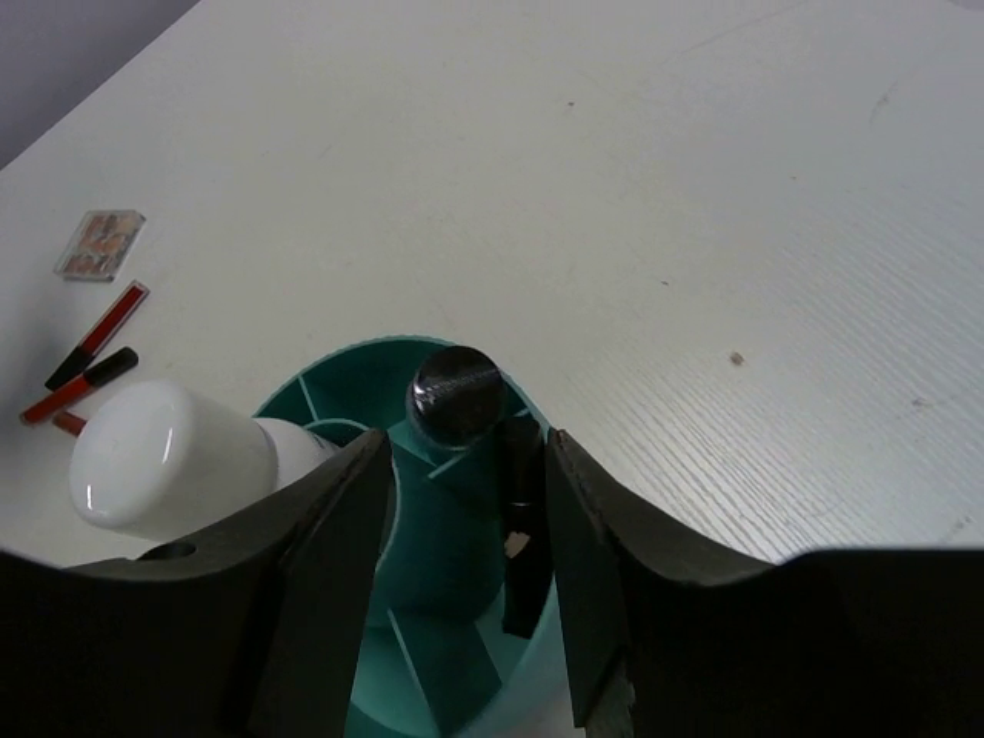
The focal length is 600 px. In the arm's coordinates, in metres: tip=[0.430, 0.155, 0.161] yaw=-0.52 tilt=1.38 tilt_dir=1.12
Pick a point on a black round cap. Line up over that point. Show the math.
Black round cap: at (455, 395)
Going straight down, the gripper lands at: (536, 508)
Offset right in the image ≈ -0.016 m
Offset up in the image ≈ 0.029 m
Image right, in the arm's axes = (cos(yaw), sin(yaw)) = (cos(-0.52), sin(-0.52)) = (0.868, -0.497)
Image up, in the arm's axes = (-sin(yaw), cos(yaw)) = (0.497, 0.868)
Move = offset right × image right + offset up × image up = -0.016 × (0.868, -0.497) + 0.029 × (0.497, 0.868) = (0.001, 0.033) m
New position = tip + move = (0.430, 0.155) + (0.001, 0.033) = (0.431, 0.188) m
Length of the move = √(0.001² + 0.033²) = 0.033 m
Lined up already (within 0.02 m)? 0.033 ≥ 0.02, so no
